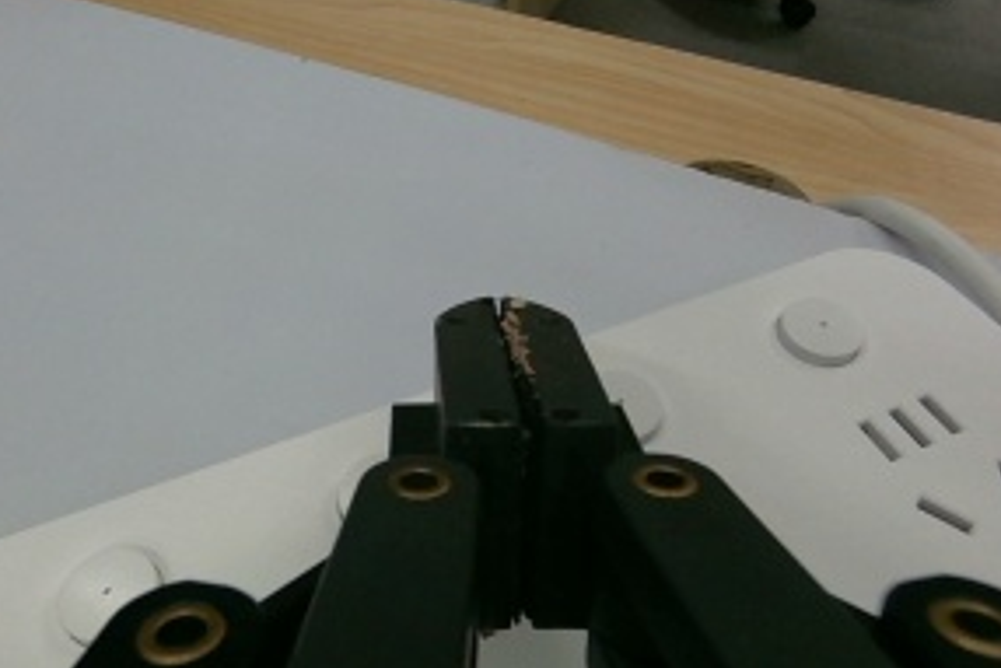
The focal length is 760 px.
Q: Hey, how wide's the round white button at (820, 337)?
A: 15 mm
